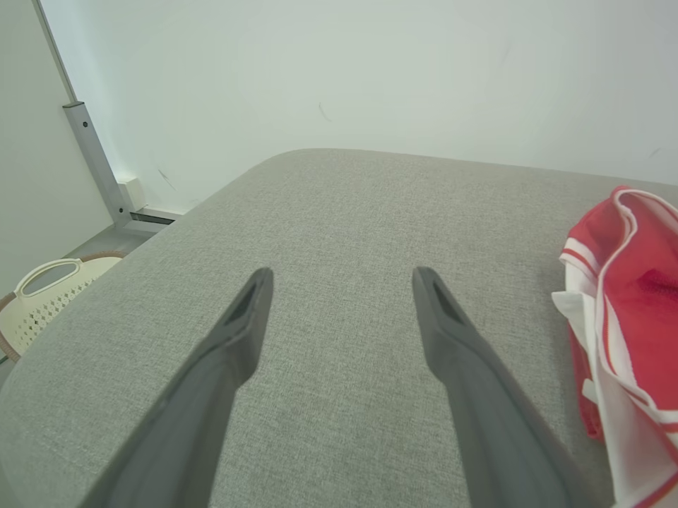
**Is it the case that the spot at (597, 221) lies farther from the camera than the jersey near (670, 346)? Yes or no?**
yes

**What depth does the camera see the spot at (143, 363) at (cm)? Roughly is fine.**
22 cm from the camera.

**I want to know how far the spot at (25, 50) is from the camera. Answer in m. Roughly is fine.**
About 0.64 m.

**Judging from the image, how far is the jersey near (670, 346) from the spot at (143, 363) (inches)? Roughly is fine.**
About 13 in.

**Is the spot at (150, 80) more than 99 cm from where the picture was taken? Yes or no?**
no

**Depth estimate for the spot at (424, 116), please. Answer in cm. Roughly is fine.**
About 63 cm from the camera.

